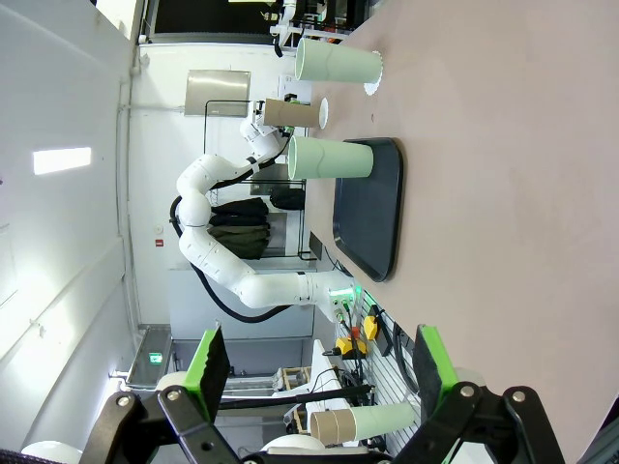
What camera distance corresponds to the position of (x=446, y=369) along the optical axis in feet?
0.34

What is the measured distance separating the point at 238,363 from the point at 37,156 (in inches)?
165.39

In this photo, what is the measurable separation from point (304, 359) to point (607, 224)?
538.9 cm

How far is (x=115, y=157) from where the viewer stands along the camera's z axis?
356.8 cm

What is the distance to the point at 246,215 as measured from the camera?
13.962ft

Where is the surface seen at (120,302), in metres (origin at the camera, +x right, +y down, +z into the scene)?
(-2.399, 0.724, 3.901)

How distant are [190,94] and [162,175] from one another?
42.69 inches

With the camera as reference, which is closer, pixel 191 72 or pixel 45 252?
pixel 45 252

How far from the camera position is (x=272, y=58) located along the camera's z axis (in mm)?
4054

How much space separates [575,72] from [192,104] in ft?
14.52

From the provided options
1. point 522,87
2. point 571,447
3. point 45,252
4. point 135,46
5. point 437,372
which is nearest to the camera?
point 437,372

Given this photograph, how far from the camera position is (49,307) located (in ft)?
6.80

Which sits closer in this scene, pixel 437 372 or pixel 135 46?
pixel 437 372

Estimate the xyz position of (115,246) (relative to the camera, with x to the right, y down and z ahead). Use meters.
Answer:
(-2.302, 0.030, 3.668)

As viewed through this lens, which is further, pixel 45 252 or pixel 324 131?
pixel 45 252

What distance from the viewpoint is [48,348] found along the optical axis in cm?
196.2

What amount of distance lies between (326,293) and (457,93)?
0.84 meters

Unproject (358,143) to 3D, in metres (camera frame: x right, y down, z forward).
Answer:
(0.100, -0.216, 0.724)

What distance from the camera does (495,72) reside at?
32.5 cm

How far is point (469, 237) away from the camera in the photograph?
1.302ft

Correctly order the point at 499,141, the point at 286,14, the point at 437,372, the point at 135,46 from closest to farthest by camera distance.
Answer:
the point at 437,372, the point at 499,141, the point at 286,14, the point at 135,46

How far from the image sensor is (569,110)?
9.27 inches

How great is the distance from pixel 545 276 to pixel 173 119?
446.6 centimetres
